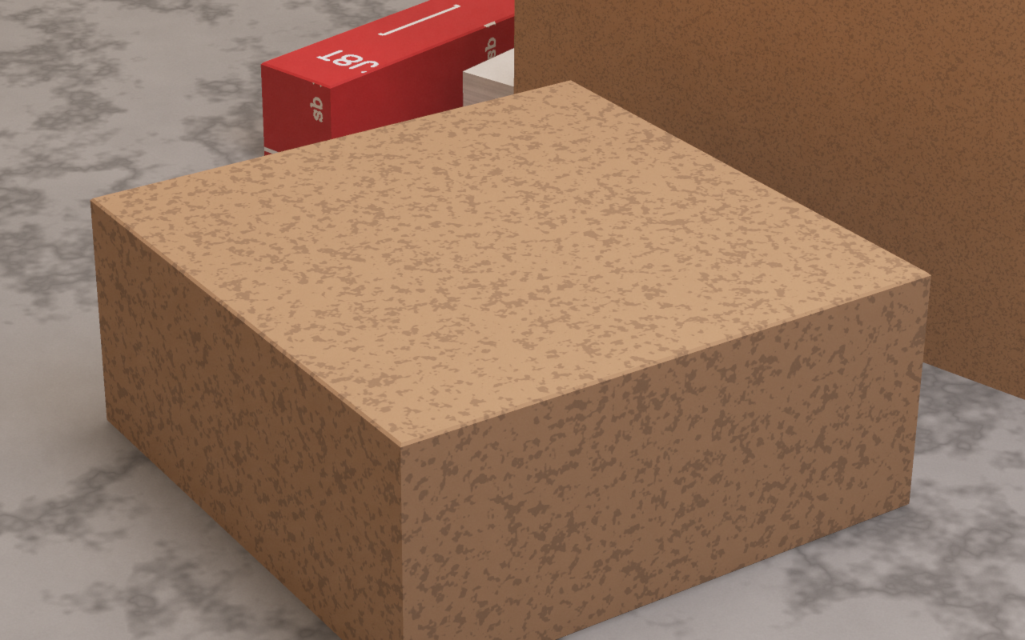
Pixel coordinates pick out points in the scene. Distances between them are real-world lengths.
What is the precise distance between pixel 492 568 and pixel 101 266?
0.190 m

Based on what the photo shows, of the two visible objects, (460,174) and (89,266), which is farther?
(89,266)

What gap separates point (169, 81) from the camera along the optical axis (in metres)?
1.117

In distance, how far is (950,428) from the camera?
0.842 meters

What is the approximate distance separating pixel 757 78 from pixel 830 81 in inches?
1.25

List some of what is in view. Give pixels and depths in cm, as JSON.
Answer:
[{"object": "box", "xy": [506, 366], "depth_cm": 70.3}]

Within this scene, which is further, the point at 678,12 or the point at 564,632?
the point at 678,12

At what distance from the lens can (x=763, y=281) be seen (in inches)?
29.62

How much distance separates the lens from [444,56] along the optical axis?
1.045 meters

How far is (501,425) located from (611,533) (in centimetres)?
6.2

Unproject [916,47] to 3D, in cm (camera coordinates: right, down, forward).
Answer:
(13.7, -9.2, 83.9)

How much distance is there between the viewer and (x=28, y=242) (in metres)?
0.965

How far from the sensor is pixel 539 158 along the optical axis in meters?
0.834

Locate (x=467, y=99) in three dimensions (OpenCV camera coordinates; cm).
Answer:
(-1.9, -9.1, 102.4)

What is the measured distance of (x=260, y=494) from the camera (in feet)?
2.455

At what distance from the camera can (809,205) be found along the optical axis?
0.893 meters

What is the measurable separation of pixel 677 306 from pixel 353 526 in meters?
0.119

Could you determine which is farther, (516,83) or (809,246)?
(516,83)
